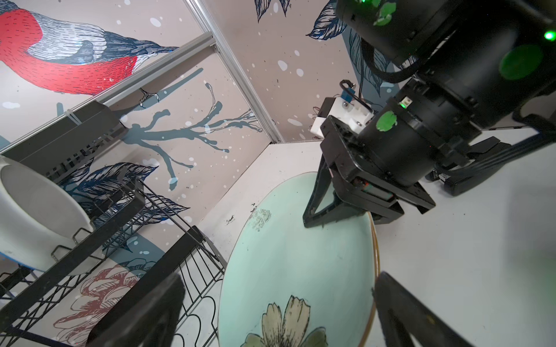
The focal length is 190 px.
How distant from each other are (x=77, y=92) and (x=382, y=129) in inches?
27.47

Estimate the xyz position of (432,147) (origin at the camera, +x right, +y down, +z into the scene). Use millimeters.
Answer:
(102, -13, 127)

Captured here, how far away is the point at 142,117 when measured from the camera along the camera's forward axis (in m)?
0.581

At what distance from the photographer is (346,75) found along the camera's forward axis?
1.616 ft

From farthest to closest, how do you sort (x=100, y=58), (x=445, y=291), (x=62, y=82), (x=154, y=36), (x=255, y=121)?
(x=255, y=121) > (x=154, y=36) > (x=100, y=58) > (x=62, y=82) > (x=445, y=291)

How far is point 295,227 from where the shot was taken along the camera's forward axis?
0.228 m

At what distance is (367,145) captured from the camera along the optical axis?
151mm

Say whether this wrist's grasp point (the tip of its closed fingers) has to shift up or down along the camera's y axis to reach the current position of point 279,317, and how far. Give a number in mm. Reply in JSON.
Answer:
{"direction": "down", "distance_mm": 79}

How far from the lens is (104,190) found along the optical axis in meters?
0.539

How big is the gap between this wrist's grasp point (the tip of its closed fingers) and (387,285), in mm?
49

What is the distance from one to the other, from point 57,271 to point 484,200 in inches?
21.36

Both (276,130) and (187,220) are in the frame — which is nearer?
(187,220)

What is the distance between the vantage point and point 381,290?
88mm

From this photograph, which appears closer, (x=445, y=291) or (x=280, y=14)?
(x=445, y=291)

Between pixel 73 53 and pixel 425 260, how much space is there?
0.832m

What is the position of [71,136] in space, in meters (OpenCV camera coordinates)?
(-0.389, -0.058, 0.369)

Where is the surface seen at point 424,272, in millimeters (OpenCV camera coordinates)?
(188, 123, 249)

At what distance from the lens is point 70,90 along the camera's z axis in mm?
487

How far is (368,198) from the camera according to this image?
0.471ft

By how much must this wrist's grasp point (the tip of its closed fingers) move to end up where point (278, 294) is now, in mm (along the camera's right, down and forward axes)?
(3, 68, 104)

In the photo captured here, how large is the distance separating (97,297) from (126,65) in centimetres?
60.6

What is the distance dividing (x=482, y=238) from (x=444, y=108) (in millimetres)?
230

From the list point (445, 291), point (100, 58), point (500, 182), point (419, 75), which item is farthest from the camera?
point (100, 58)

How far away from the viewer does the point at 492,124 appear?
4.53 inches

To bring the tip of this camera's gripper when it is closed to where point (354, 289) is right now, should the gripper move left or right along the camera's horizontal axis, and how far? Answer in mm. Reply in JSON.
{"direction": "right", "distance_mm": 59}

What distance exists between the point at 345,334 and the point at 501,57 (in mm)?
173

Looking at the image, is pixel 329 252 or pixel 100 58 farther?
pixel 100 58
